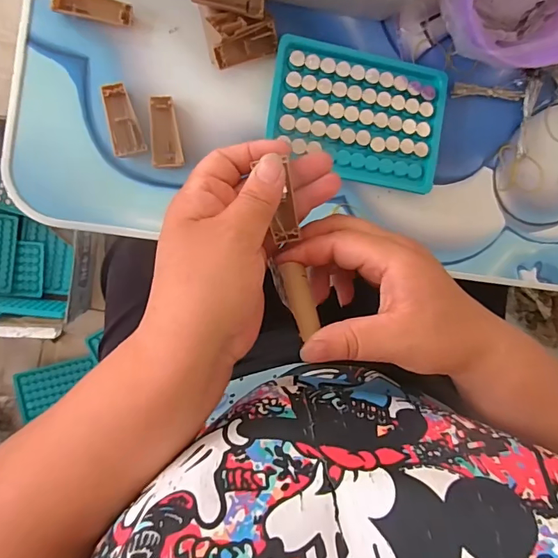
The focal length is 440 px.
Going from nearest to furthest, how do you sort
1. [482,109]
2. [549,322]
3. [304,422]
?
[304,422]
[482,109]
[549,322]

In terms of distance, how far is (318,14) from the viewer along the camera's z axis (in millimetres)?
320

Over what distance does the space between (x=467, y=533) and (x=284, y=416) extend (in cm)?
10.0

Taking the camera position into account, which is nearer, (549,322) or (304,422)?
(304,422)

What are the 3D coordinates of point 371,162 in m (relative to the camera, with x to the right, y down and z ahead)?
(0.072, -0.090, 0.328)

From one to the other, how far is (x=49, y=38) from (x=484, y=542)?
38.8cm

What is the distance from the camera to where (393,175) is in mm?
330

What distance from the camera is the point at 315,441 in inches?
9.41

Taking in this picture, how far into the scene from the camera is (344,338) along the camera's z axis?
23.8 centimetres

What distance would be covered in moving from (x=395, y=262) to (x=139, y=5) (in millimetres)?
259

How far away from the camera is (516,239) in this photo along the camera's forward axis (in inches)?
13.98

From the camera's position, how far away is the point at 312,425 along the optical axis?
0.246 metres

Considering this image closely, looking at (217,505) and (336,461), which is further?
(336,461)

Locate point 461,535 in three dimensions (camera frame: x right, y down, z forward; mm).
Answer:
(81, 113, 201)

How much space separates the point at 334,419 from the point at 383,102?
226mm

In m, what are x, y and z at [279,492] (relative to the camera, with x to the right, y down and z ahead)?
(0.001, 0.097, 0.210)

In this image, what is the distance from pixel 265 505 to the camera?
8.04 inches

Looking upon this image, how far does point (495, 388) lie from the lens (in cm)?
25.2

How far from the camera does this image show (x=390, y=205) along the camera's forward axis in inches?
13.46

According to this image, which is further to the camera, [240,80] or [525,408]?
[240,80]

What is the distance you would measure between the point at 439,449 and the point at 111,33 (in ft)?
1.122

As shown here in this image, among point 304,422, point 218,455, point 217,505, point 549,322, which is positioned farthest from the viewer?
point 549,322

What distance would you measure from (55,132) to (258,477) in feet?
0.853
